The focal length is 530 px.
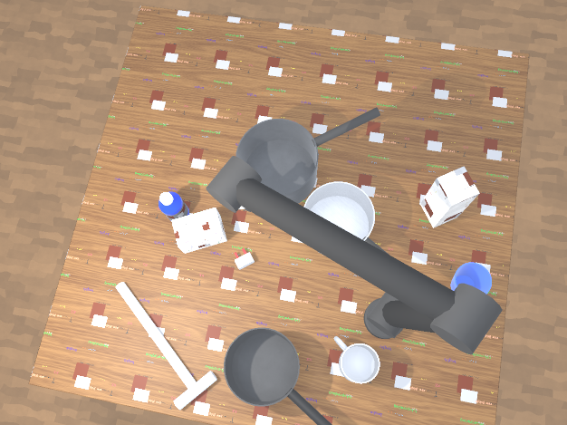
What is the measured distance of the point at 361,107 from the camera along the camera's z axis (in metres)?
1.447

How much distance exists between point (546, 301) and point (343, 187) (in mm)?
1163

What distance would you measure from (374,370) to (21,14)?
91.74 inches

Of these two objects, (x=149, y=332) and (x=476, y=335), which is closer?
(x=476, y=335)

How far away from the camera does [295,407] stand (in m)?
1.235

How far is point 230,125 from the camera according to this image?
4.767ft

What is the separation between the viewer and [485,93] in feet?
4.718

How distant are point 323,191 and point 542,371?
121.7 cm

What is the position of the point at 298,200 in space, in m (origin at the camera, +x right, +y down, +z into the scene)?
(0.038, -0.030, 1.354)

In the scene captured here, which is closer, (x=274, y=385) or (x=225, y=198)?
(x=225, y=198)

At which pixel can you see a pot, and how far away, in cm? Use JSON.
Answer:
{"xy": [290, 153], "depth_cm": 141.5}

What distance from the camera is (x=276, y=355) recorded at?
1267 mm

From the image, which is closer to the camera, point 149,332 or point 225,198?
point 225,198

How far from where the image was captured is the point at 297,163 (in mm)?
1406

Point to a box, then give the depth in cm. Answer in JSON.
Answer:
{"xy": [449, 197], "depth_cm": 116.6}

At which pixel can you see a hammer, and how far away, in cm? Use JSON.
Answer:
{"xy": [168, 352], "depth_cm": 126.2}

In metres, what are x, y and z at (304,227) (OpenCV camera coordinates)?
(0.036, 0.026, 0.902)

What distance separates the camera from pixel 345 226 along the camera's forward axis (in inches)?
53.16

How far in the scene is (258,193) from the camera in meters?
0.950

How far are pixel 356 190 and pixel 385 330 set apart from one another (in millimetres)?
347
